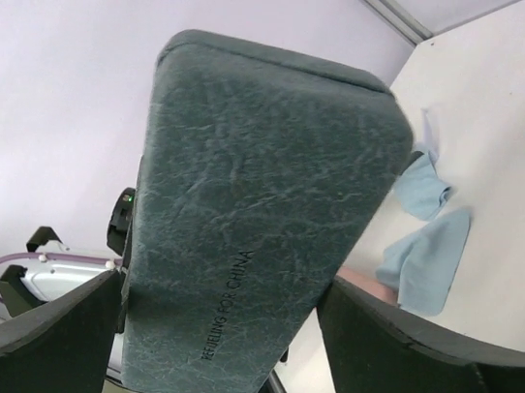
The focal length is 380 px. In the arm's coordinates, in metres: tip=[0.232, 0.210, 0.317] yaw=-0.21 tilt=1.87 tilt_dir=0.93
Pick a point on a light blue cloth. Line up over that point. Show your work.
Light blue cloth: at (420, 263)
Where the gripper would land: right of the picture
Offset right in the picture: about 0.034 m (measured in the arm's xy plane; from this camera angle, the point appears left of the landing spot)
Offset up in the picture: about 0.284 m
Picture right, in the arm's axes = (cos(yaw), sin(yaw)) = (cos(-0.21), sin(-0.21)) = (0.978, -0.208)
Picture up, in the arm's axes = (-sin(yaw), cos(yaw)) = (0.208, 0.978)
Move = offset right * picture right + offset up * picture up = 0.034 * (0.978, -0.208) + 0.284 * (0.208, 0.978) = (0.092, 0.271) m
Goal = tip + move = (0.232, 0.210) + (0.092, 0.271) = (0.324, 0.481) m
Distance to move = sqrt(0.092^2 + 0.271^2) = 0.286 m
Already lined up (within 0.02 m)? 0.286 >= 0.02, so no
